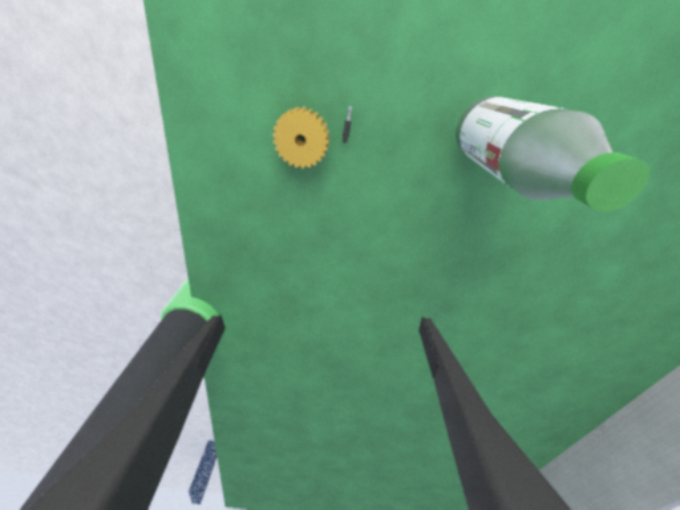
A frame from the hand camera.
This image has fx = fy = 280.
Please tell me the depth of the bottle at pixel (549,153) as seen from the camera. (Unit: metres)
0.181 m.
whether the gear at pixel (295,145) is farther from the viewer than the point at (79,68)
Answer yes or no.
No.
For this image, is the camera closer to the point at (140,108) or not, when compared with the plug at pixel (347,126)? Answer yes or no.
No.
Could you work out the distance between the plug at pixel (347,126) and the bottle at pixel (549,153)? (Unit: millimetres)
193 mm.
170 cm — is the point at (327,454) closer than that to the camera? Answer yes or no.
Yes.
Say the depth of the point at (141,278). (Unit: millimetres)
1656 mm.
